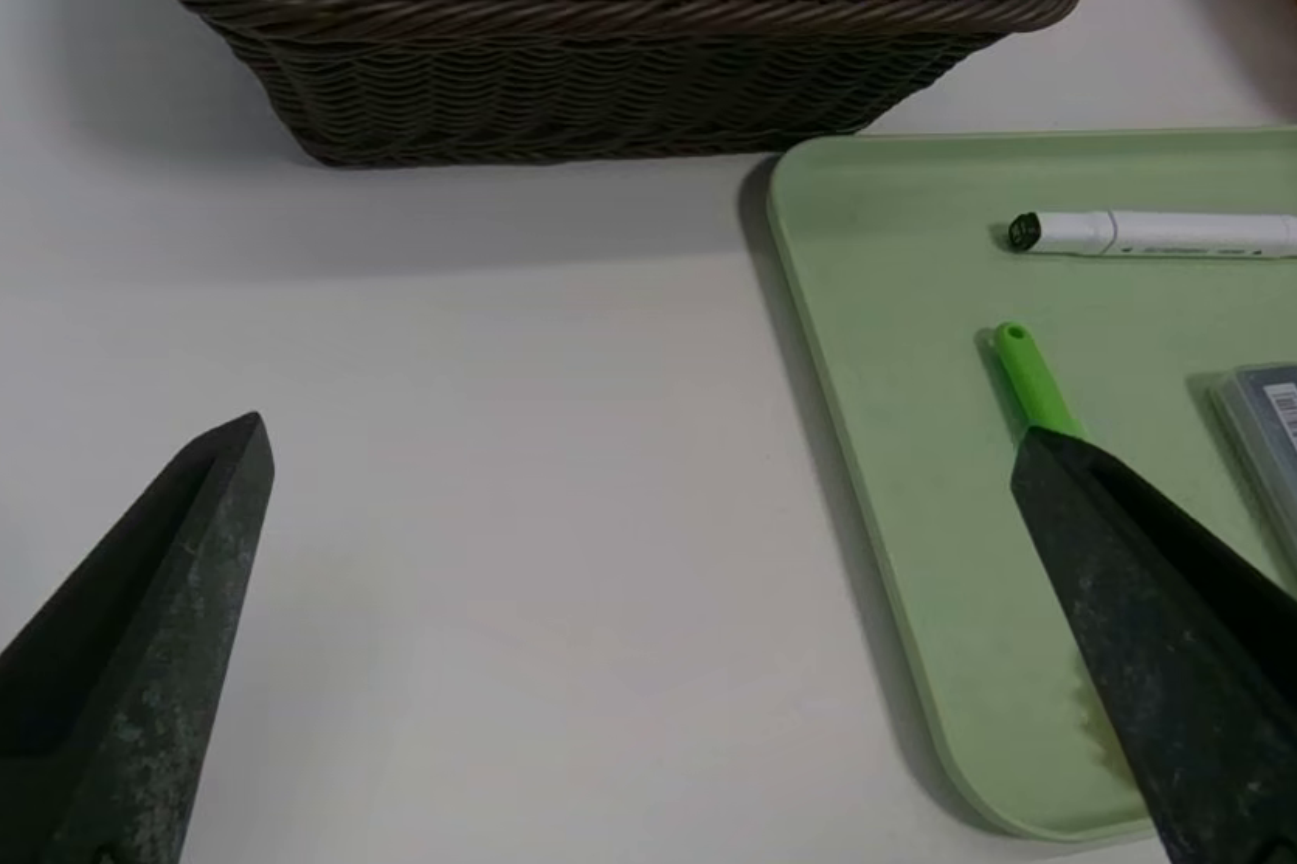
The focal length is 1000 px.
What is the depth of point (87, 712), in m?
0.08
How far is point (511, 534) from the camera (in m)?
0.32
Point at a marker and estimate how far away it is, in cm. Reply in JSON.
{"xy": [1114, 230], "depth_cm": 38.8}
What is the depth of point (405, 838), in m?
0.27
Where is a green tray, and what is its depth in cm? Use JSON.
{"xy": [894, 207], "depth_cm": 39.6}
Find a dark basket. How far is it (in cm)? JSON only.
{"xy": [446, 41], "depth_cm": 28.2}
